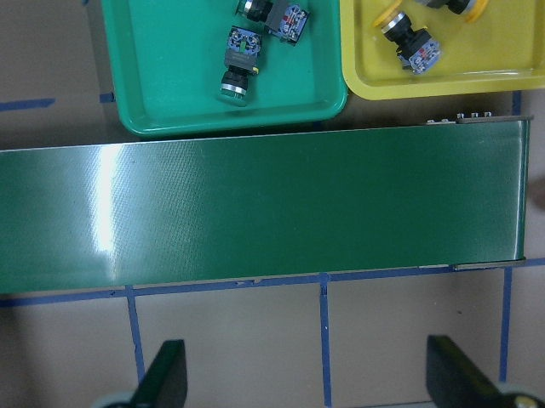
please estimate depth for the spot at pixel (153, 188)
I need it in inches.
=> The depth is 15.9 inches.
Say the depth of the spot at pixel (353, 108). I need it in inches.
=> Maybe 18.2 inches.
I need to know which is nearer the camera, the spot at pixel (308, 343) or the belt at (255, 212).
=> The belt at (255, 212) sits closer.
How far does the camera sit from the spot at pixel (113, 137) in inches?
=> Somewhere near 18.2 inches.
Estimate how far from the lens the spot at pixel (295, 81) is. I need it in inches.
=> Somewhere near 17.9 inches.
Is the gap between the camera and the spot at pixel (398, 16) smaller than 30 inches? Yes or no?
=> Yes.
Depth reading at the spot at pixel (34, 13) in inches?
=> Roughly 17.2 inches.
